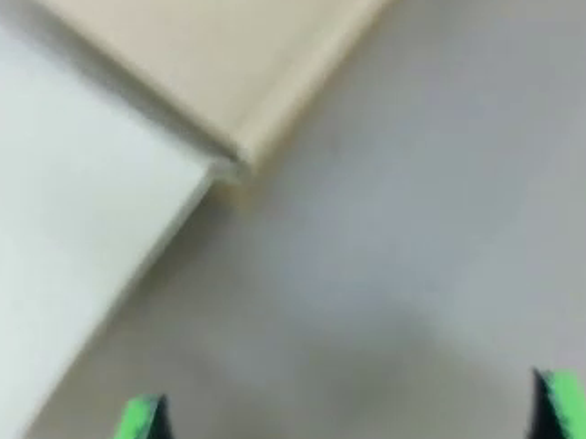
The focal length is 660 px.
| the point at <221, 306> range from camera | 25 cm |
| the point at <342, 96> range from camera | 26 cm |
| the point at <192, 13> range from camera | 14 cm |
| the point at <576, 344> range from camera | 25 cm |
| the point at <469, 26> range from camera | 26 cm |
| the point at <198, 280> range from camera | 25 cm |
